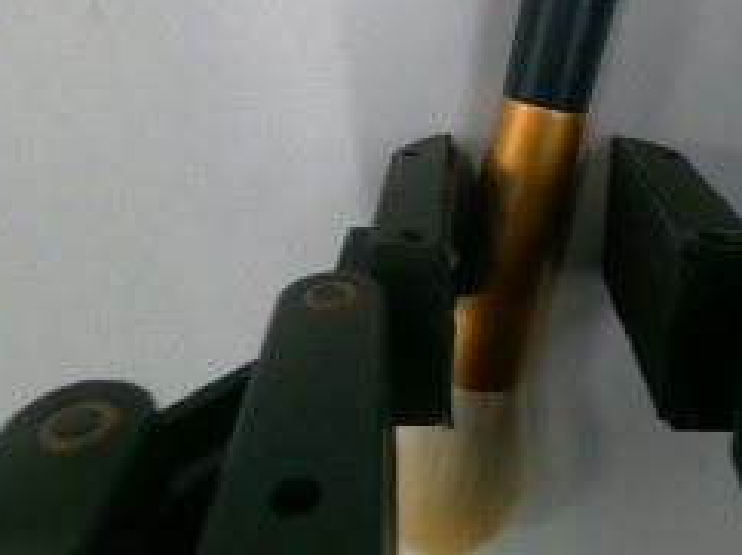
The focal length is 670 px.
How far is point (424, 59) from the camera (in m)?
0.103
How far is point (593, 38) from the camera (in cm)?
8.9
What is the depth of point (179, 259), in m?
0.114
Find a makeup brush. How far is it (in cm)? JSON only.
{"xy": [464, 461], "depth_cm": 9.6}
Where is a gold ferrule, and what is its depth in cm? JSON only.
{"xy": [531, 157], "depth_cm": 8.6}
